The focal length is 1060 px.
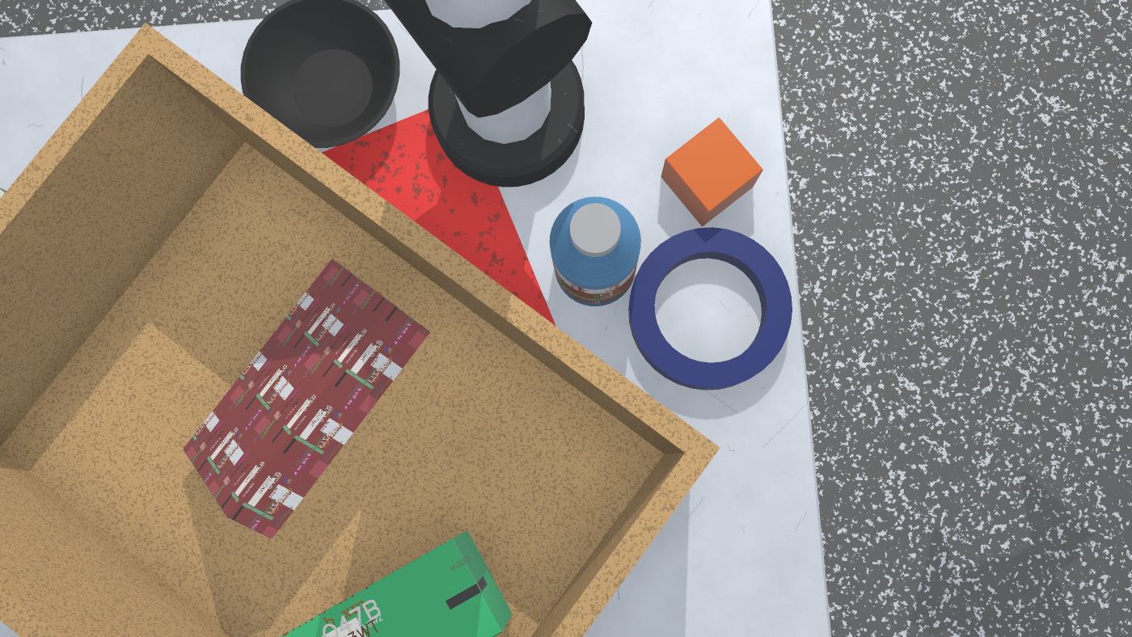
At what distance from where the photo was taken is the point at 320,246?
750mm

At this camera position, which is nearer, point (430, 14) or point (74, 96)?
point (430, 14)

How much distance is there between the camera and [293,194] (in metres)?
0.76

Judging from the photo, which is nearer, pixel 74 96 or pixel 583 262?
pixel 583 262

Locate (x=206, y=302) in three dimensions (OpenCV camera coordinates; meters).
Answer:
(-0.254, -0.011, 0.747)

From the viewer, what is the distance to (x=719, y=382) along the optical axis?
0.71 metres

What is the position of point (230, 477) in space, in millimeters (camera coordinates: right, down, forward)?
(-208, 98, 654)

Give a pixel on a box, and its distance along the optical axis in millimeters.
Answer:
[302, 398], 652 millimeters

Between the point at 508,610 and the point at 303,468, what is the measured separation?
0.549 ft

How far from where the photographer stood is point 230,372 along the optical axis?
29.12 inches

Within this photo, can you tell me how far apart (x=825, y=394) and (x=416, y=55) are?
0.79 metres

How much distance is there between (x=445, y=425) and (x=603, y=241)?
194 millimetres

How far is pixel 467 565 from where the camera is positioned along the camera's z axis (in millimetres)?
644

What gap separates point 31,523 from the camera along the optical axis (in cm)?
65.8

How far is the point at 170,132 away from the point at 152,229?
0.290 feet

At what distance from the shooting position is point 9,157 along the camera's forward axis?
2.519ft

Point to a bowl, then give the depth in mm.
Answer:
(322, 69), 765 mm

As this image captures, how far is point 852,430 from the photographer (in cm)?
134.7

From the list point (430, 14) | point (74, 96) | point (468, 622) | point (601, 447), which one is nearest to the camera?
point (430, 14)
